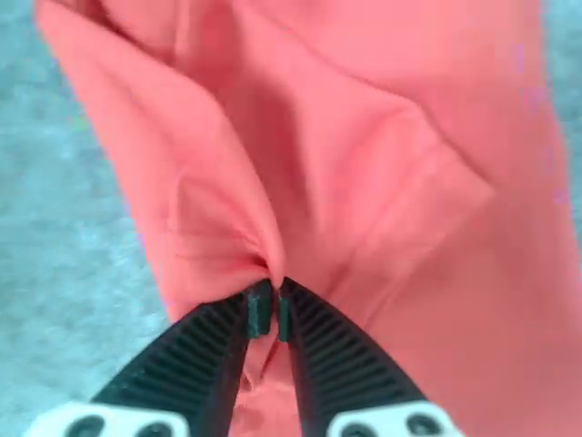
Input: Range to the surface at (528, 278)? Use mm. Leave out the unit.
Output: 139
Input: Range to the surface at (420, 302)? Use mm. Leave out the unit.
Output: 145
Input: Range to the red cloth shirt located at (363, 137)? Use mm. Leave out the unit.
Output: 122
